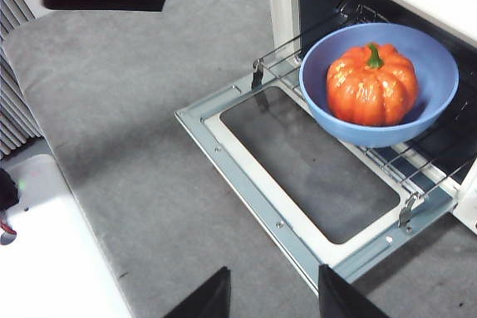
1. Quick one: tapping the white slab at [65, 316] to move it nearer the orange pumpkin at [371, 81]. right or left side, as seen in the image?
left
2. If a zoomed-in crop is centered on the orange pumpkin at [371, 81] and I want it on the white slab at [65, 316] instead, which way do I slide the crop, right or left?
left
